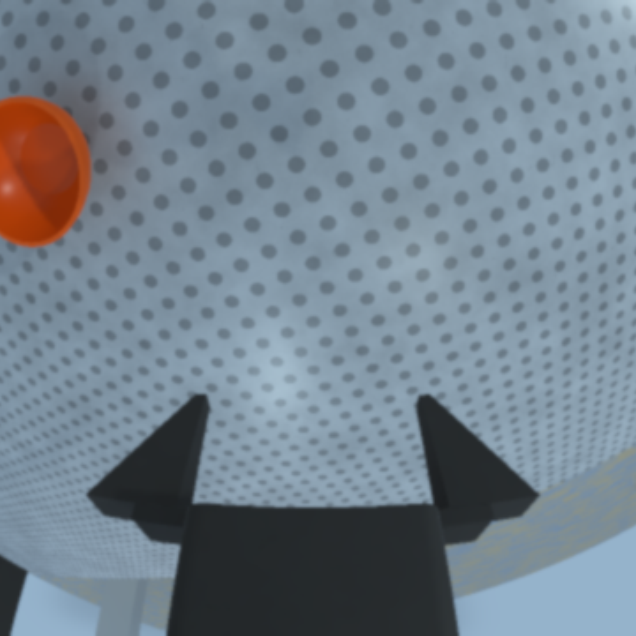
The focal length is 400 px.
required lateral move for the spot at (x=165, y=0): left
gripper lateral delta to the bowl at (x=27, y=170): 6.9 inches left
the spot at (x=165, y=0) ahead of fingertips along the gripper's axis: 4.7 inches
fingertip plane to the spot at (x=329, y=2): 4.8 inches
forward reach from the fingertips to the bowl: 4.3 inches
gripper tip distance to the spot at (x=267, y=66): 6.4 inches
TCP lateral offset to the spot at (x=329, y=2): 0.3 inches right
